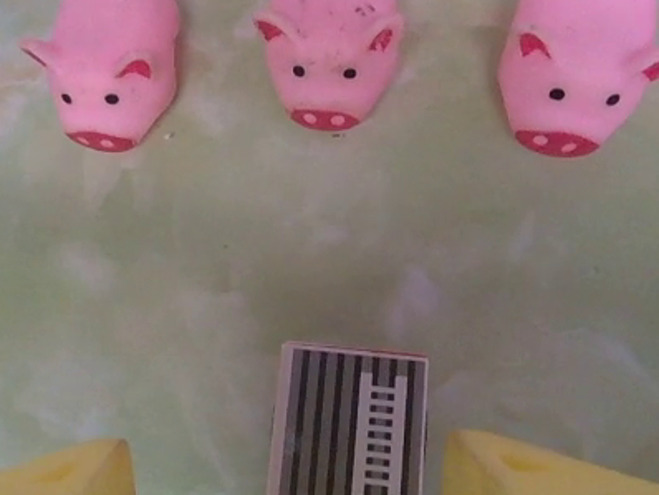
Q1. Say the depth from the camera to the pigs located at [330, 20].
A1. 13.9 centimeters

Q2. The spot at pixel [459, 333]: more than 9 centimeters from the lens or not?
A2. yes

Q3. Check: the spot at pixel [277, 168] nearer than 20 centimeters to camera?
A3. yes

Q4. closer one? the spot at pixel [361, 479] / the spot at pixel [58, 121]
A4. the spot at pixel [361, 479]

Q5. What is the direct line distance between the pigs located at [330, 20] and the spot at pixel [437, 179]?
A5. 4.6 centimeters

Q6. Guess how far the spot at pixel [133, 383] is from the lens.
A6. 15.1 centimeters

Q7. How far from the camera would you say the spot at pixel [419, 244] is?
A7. 15.4 centimeters

